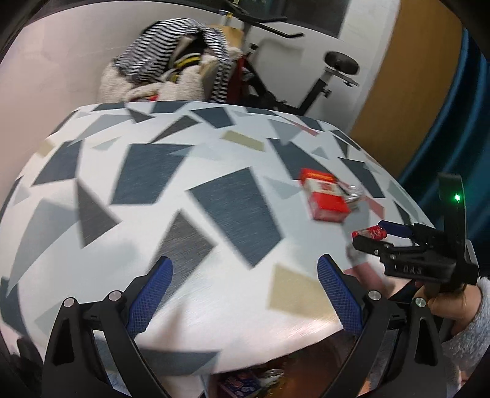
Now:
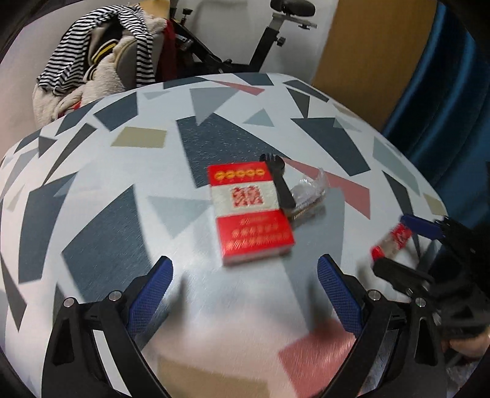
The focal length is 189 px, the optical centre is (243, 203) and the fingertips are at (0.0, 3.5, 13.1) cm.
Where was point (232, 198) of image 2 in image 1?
[320, 185]
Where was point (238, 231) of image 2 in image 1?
[324, 200]
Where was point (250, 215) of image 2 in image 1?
[330, 195]
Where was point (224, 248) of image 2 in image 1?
[318, 205]
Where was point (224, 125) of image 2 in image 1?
[299, 150]
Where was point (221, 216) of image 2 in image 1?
[316, 191]
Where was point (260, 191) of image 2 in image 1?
[331, 186]
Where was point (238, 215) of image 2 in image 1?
[323, 193]
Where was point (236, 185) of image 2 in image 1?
[319, 180]
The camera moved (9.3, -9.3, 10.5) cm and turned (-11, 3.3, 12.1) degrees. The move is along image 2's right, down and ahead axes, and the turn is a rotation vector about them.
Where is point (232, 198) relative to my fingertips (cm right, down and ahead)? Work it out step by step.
Match in image 1: (320, 185)
Lens distortion: too large to triangulate
Depth by eye ~ 15.2 cm
Right of the camera = (x - centre x) * depth / focal length = (232 - 243) * 15.2 / 189 = -0.9 cm
Down from the camera = (y - centre y) * depth / focal length = (198 - 203) * 15.2 / 189 = -0.4 cm
Offset = (right, down, depth) - fingertips = (-0.9, -0.4, 15.2) - (0.0, 3.5, 13.1) = (-0.9, -3.9, 2.1) cm
Is that point where the fingertips would close? no
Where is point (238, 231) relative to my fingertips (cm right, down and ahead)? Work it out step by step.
Match in image 1: (324, 200)
Lens distortion: small
With the camera's turn undone = (324, 200) rotated by (11, -3.3, -12.1) degrees = (307, 148)
Parallax in y = 148 - 231 = -83 px
Pixels from centre = 148 - 203 = -55 px
Depth = (focal length * move down - pixels from centre * move ahead) / parallax = (189 * (-9.3) - (-55) * 10.5) / (-83) = (-1757.7 - (-577.5)) / (-83) = -1180.2 / (-83) = 14.2 cm
Right of the camera = (x - centre x) * depth / focal length = (238 - 243) * 14.2 / 189 = -0.4 cm
Down from the camera = (y - centre y) * depth / focal length = (231 - 203) * 14.2 / 189 = 2.1 cm
Offset = (right, down, depth) - fingertips = (-0.4, 2.1, 14.2) - (0.0, 3.5, 13.1) = (-0.4, -1.4, 1.1) cm
Is that point where the fingertips would close? maybe
